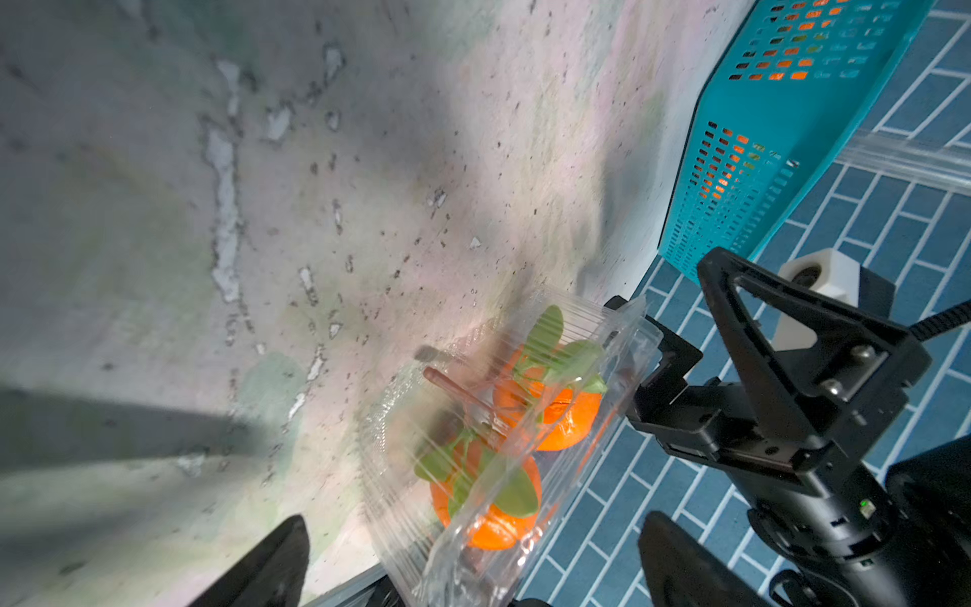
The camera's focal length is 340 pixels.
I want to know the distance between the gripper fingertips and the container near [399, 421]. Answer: 59 millimetres
